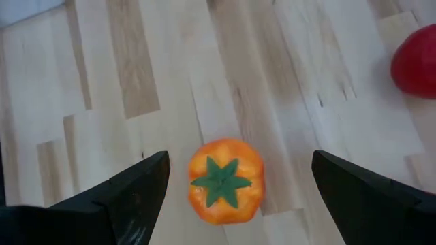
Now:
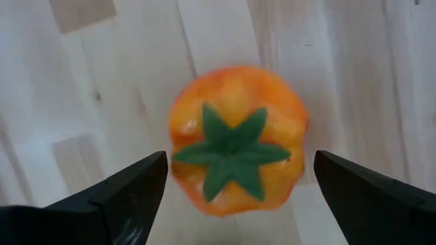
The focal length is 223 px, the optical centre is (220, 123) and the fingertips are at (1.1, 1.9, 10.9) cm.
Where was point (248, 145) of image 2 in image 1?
[229, 177]
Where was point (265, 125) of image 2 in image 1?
[238, 167]
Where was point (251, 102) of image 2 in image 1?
[231, 155]
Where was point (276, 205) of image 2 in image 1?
[247, 216]
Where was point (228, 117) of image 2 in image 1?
[219, 163]
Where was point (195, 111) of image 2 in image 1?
[203, 160]
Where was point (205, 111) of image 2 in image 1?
[208, 160]
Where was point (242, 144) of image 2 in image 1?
[226, 177]
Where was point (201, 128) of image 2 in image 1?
[205, 169]
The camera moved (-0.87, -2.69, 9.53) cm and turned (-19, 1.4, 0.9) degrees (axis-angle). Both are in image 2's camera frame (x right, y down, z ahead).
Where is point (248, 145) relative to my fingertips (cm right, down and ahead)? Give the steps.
In image 1: (229, 177)
Lens distortion: small
Corrected for the turn = (229, 177) rotated by (19, -1.4, -0.9) degrees = (224, 102)
Disparity in y = 102 − 145 = -43 px
Pixels from centre = 102 − 123 = -21 px
Depth = (focal length × move down − pixels from centre × move ahead) / disparity = (223 × (-2.69) − (-21) × 9.53) / (-43) = (-599.87 − (-200.13)) / (-43) = -399.74 / (-43) = 9.3 cm
Right of the camera = (x − centre x) × depth / focal length = (248 − 220) × 9.3 / 223 = 1.2 cm
Down from the camera = (y − centre y) × depth / focal length = (145 − 123) × 9.3 / 223 = 0.9 cm
From the fingertips = (right, down, depth) − fingertips = (1.2, 0.9, 9.3) − (1.1, 1.9, 10.9) = (0.1, -1.0, -1.6) cm
Would closing now pinch that exact spot? maybe
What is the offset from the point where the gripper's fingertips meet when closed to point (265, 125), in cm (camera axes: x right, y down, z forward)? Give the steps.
In image 1: (238, 167)
Lens distortion: small
Corrected for the turn = (238, 167) rotated by (19, -1.4, -0.9) degrees = (232, 92)
Disparity in x = 232 − 265 = -33 px
Pixels from centre = 232 − 220 = 12 px
Depth = (focal length × move right − pixels from centre × move ahead) / disparity = (223 × (-0.87) − 12 × 9.53) / (-33) = (-194.01 − 114.36) / (-33) = -308.37 / (-33) = 9.3 cm
Right of the camera = (x − centre x) × depth / focal length = (265 − 220) × 9.3 / 223 = 1.9 cm
Down from the camera = (y − centre y) × depth / focal length = (125 − 123) × 9.3 / 223 = 0.1 cm
From the fingertips = (right, down, depth) − fingertips = (1.9, 0.1, 9.3) − (1.1, 1.9, 10.9) = (0.8, -1.8, -1.6) cm
Would closing now pinch that exact spot? no
